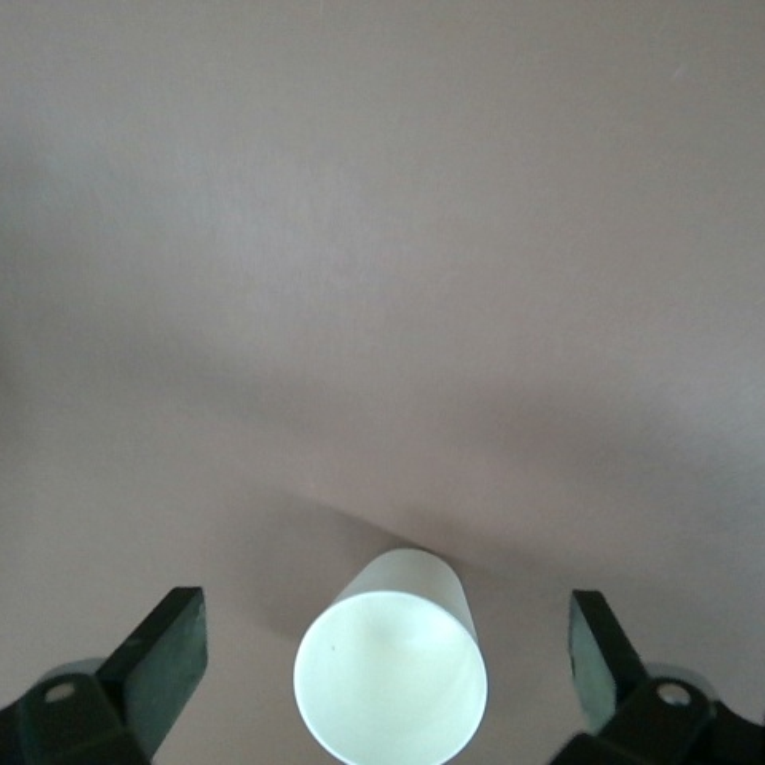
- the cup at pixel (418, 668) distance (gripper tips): 15.7 cm.
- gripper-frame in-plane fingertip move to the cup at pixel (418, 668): Right by 0.6 cm, down by 8.7 cm.
